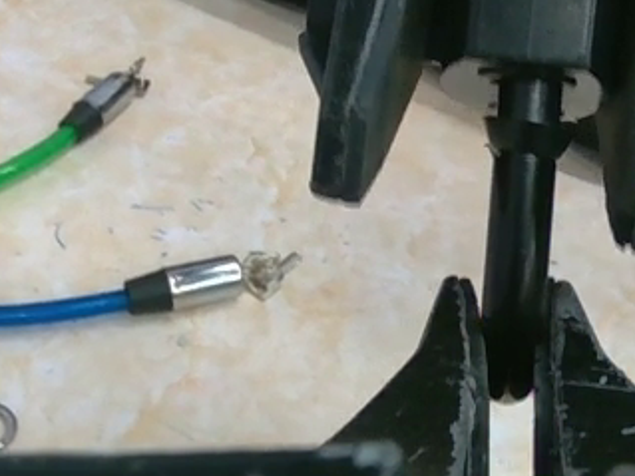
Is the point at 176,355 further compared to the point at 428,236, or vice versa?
the point at 428,236

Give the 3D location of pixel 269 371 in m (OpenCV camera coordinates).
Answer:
(-0.023, 0.072, 0.494)

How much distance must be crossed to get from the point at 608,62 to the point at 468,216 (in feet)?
1.632

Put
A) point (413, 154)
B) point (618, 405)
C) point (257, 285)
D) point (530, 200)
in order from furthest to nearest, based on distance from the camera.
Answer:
point (413, 154), point (257, 285), point (530, 200), point (618, 405)

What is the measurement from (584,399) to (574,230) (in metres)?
0.538

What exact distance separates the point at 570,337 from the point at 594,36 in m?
0.038

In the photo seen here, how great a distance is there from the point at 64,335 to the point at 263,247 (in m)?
0.123

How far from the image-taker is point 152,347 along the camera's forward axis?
0.497m

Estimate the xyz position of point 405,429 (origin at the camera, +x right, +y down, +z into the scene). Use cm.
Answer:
(0.9, 1.8, 8.5)

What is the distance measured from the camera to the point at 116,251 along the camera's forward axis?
0.540m

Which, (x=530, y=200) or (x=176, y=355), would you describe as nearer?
(x=530, y=200)

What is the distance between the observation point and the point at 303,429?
0.472 meters

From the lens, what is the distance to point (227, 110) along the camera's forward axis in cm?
63.9

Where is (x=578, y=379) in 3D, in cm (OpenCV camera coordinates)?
(2.9, 1.6, 9.4)

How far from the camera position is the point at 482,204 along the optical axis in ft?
1.993

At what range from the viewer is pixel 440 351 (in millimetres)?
107

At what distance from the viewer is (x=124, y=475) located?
0.125 ft

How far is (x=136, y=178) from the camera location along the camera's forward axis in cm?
58.3

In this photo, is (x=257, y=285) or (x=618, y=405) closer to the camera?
(x=618, y=405)

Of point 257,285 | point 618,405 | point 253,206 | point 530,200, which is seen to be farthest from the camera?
point 253,206

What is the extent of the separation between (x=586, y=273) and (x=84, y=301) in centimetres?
31.3

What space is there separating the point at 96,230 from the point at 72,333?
0.076 m

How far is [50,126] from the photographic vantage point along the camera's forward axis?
1.980ft
